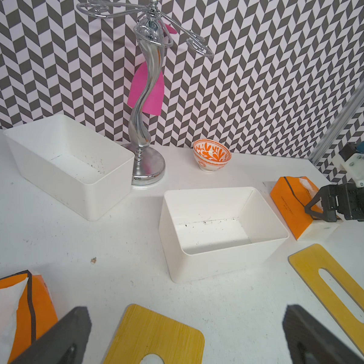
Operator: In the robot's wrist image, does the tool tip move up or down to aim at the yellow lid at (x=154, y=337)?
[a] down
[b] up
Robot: [a]
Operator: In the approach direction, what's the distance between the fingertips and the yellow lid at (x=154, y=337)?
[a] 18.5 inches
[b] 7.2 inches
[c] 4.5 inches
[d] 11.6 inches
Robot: [c]
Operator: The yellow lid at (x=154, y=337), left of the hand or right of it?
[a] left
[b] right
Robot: [a]
